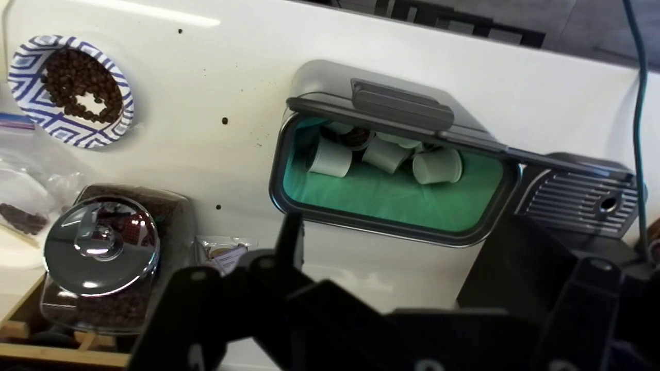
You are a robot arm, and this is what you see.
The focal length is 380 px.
How much farther the spot at (11, 64) is than the spot at (461, 338) from the camera: thirty-nine centimetres.
How much farther the spot at (134, 338) is than the spot at (94, 265) from the camera: seven centimetres.
How much farther the spot at (251, 352) is than the spot at (146, 67) from the camera: twenty-six centimetres.
Seen from the camera, of the white container at (437, 166) and the spot at (529, 273) the further one is the white container at (437, 166).
The segment joining the spot at (11, 64) and the white container at (437, 166) has a length of fifty-five centimetres.
The actual distance between the spot at (529, 273) and the spot at (146, 67) is close to fifty-four centimetres.
